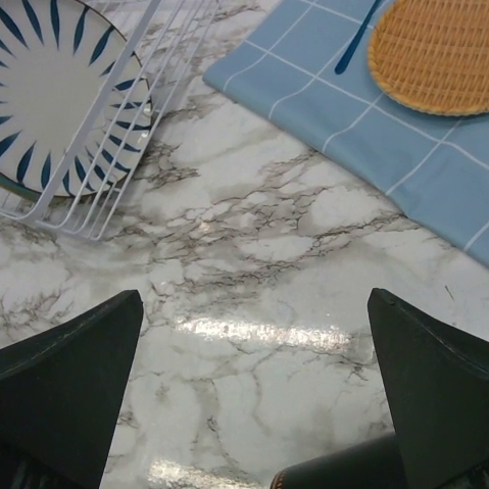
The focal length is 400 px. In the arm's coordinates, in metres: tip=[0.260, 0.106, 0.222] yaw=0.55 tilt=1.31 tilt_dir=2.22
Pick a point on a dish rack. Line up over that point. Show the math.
Dish rack: pixel (145, 25)
Where the gripper would land: (349, 367)
Offset right in the picture ≈ -0.168 m
Offset up in the picture ≈ 0.347 m
Picture right, in the arm's axes = (cos(yaw), sin(yaw)) = (cos(0.55), sin(0.55)) = (0.853, 0.523)
Picture up, in the arm's axes = (-sin(yaw), cos(yaw)) = (-0.523, 0.853)
Move = offset right * picture right + offset up * picture up = -0.168 * (0.853, 0.523) + 0.347 * (-0.523, 0.853) = (-0.325, 0.208) m
Goal = tip + move = (0.260, 0.106) + (-0.325, 0.208) = (-0.065, 0.314) m
Distance to move = sqrt((-0.325)^2 + 0.208^2) = 0.386 m
Lined up already (within 0.02 m)? 0.386 >= 0.02, so no
